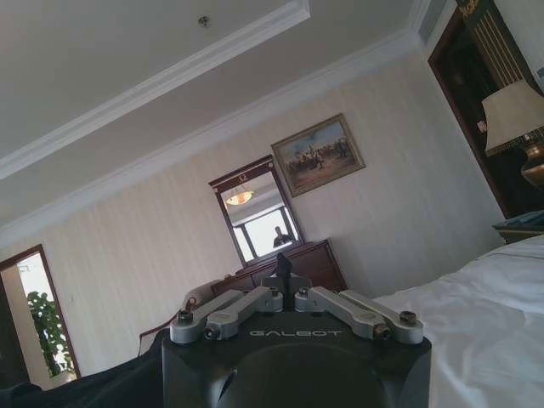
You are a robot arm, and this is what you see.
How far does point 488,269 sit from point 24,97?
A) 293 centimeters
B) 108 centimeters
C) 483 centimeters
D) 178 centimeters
A
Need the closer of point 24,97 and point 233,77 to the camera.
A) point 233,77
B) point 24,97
B
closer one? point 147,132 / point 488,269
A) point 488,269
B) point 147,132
A
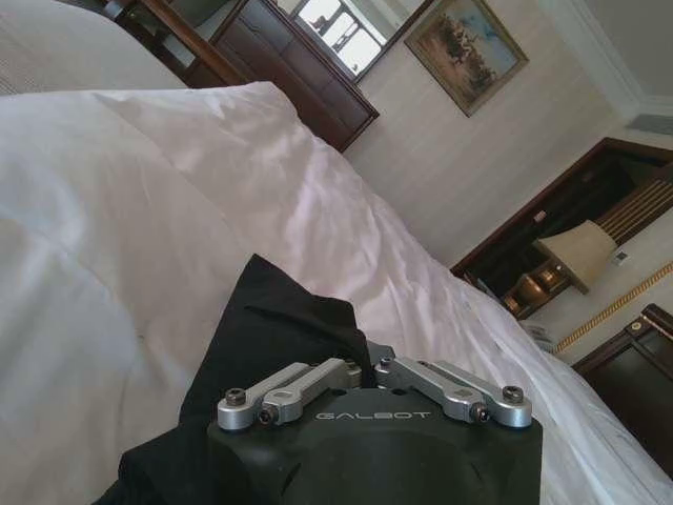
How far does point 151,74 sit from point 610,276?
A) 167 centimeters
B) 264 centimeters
B
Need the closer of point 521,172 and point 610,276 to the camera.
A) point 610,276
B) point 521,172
A
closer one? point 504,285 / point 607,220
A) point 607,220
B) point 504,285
A
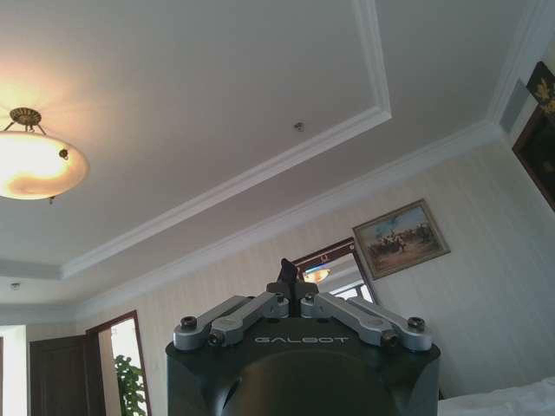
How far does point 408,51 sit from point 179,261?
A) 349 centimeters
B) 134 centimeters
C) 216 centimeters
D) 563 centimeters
A
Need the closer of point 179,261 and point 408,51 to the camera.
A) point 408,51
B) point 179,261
A
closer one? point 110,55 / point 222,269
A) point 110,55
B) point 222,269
A
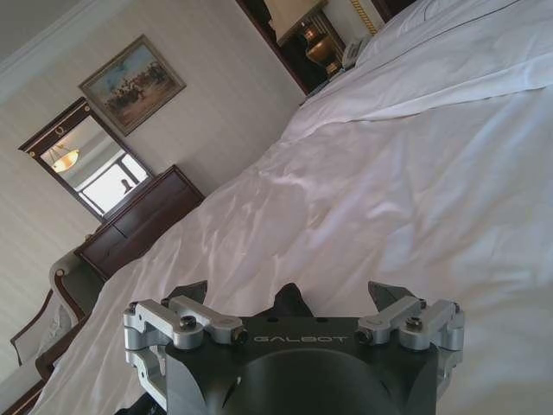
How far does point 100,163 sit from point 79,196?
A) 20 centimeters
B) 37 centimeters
B
